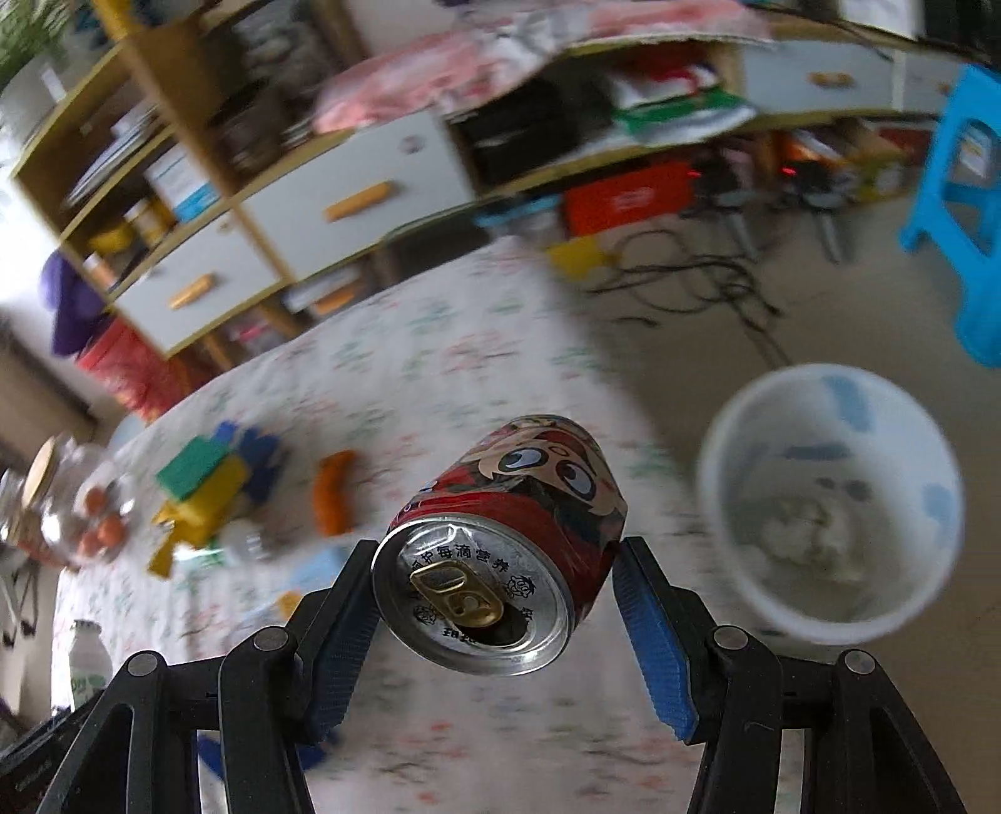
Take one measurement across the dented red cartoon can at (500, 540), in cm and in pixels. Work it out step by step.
True size ≈ 4.8 cm
Opposite edges: (422, 489), (593, 601)
Size in the image = √((593 - 422)² + (601 - 489)²) = 204 px
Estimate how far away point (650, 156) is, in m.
0.741
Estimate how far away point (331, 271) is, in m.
0.830
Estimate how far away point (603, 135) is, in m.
0.696
